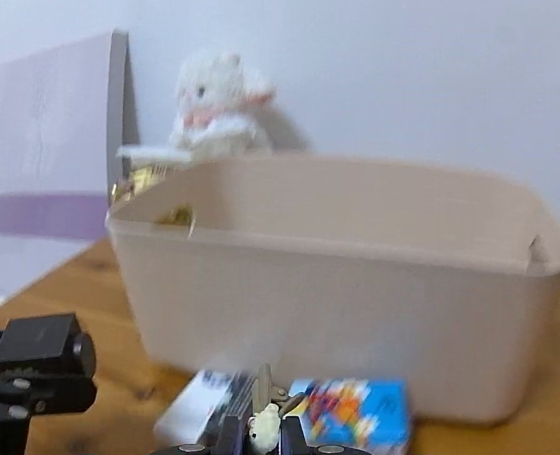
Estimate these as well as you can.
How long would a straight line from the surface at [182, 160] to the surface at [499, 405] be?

0.451 meters

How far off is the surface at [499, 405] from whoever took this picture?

0.247 meters

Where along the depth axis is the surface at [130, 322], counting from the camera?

0.398 meters

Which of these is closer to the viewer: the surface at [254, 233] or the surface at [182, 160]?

The surface at [254, 233]

